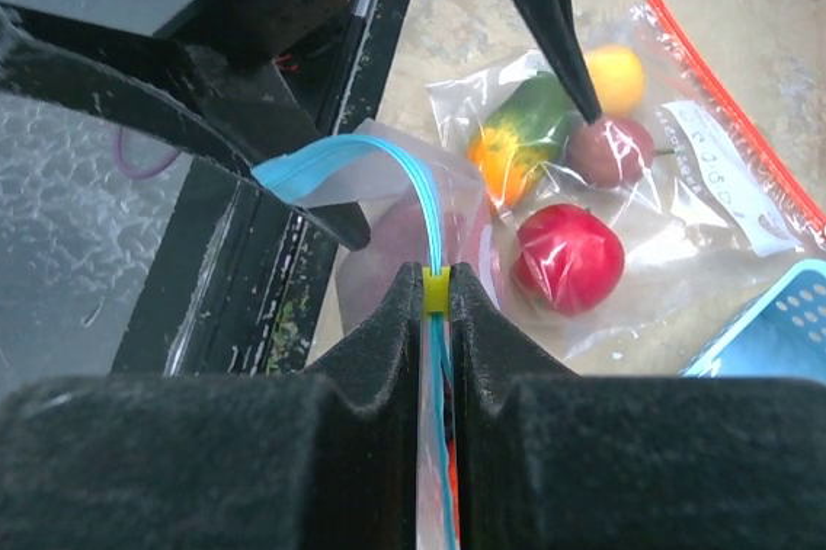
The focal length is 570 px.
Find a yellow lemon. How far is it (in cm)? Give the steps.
Pixel: (614, 67)
Edges: (607, 45), (630, 111)
Size in the image = √((630 − 607)² + (111 − 45)²) = 70 px
True size ≈ 5.6 cm
Depth = focal length × true size / size in the image = 570 × 5.6 / 70 = 45.6 cm
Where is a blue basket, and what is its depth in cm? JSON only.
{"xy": [815, 328], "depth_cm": 40.2}
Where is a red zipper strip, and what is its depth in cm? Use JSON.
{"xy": [783, 175], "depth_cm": 46.3}
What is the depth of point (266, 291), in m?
0.457
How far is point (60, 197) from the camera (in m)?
0.487
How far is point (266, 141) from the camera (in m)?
0.177
